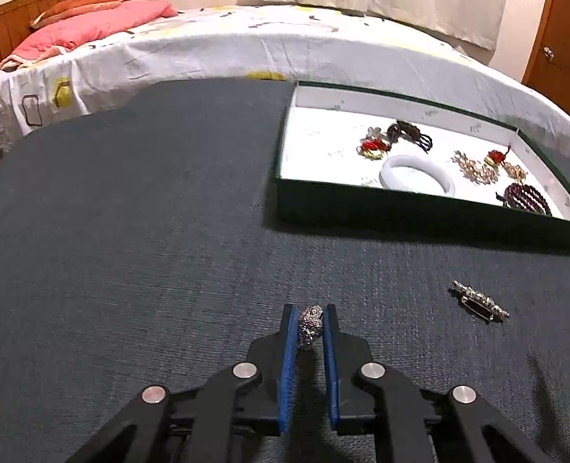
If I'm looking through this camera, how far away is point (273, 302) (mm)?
155 mm.
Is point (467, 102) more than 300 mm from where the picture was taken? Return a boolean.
True
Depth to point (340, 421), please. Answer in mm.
Somewhere near 62 mm.
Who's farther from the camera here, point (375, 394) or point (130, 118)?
Point (130, 118) is the more distant one.
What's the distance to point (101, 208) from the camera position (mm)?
Point (101, 208) sits about 203 mm away.
